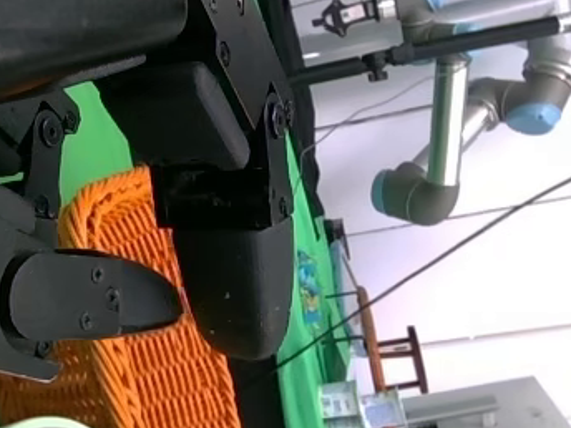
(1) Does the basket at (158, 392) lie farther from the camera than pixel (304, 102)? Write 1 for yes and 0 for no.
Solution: 0
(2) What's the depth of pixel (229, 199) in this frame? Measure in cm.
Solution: 12.9cm
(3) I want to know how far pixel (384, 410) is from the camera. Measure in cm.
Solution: 100.6cm
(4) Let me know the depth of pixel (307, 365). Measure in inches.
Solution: 38.2in
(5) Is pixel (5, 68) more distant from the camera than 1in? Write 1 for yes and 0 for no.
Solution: 1
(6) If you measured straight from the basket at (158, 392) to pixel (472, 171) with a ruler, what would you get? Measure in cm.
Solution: 179.1cm
